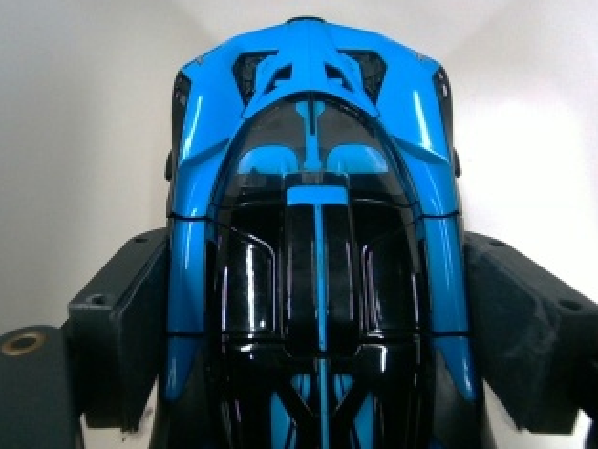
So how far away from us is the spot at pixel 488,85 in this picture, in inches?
8.2 in
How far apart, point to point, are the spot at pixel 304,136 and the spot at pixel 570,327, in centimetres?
5.8 cm
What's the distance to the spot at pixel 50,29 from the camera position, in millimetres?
229 mm
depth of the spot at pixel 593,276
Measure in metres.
0.189 m
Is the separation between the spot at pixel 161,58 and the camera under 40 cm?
yep
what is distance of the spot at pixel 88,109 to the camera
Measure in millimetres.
219 mm
